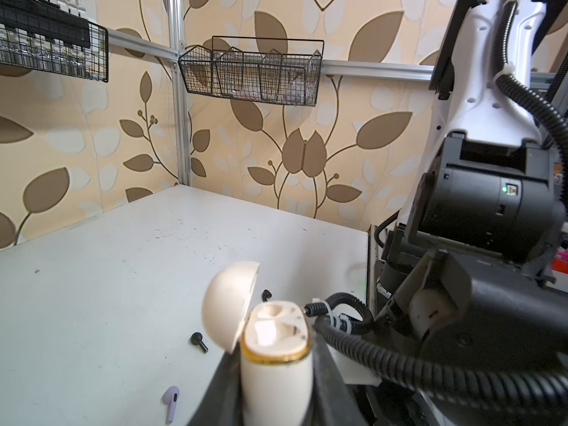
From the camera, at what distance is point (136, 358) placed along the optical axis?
31.2cm

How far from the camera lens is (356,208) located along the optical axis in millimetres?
776

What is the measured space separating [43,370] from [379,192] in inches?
30.70

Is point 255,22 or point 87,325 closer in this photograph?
point 87,325

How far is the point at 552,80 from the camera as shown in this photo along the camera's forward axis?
519 mm

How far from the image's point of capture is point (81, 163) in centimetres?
59.8

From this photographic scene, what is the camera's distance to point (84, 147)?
0.597 metres

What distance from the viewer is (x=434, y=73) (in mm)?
328

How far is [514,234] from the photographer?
0.532ft

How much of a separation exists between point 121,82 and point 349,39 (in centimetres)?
63.7

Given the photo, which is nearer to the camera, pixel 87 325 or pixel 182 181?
pixel 87 325

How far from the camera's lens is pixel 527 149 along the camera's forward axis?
17.3cm

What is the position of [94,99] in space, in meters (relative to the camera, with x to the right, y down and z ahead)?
(-0.486, -0.273, 0.597)

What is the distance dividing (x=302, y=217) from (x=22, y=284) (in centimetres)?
63.3

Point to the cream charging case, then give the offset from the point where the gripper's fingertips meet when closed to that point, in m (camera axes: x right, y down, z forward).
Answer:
[275, 332], offset (0.001, -0.019, -0.026)

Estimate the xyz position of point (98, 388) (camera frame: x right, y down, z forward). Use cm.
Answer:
(-21.9, 19.4, 27.5)

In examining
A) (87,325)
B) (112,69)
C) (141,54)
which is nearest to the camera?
(87,325)
